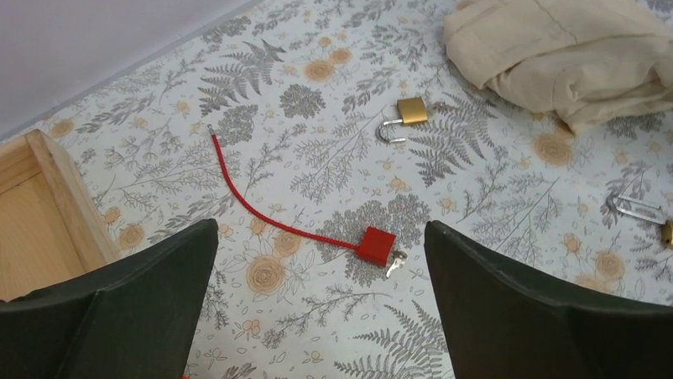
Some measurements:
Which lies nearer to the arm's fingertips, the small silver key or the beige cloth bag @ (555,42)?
The nearer one: the small silver key.
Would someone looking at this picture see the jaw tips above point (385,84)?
No.
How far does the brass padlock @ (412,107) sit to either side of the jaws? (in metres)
My estimate is 0.110 m to the right.
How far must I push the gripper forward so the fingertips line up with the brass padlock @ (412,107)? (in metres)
Still 0.281 m.
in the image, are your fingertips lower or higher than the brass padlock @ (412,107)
The fingertips are lower in the image.
